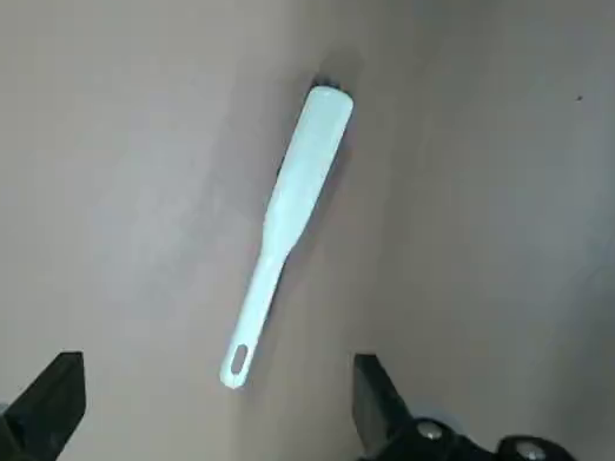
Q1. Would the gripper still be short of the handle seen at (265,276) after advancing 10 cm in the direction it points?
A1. yes

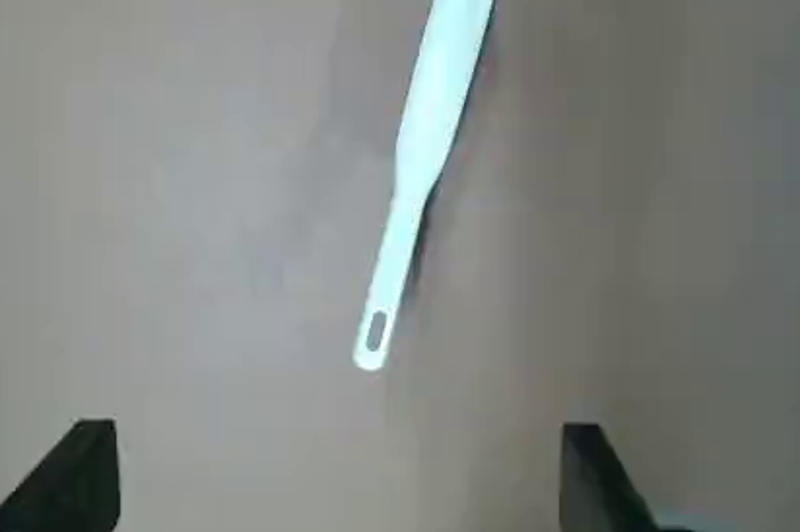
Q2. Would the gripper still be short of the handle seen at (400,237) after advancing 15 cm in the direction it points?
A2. yes

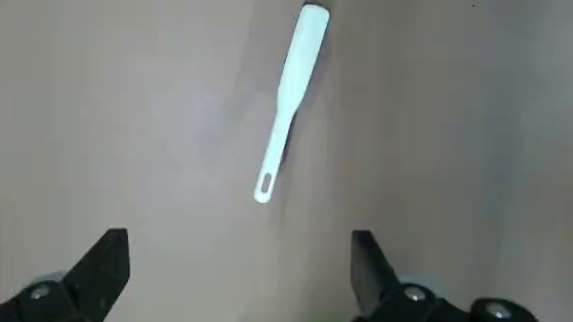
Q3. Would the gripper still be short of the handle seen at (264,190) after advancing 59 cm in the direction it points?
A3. no

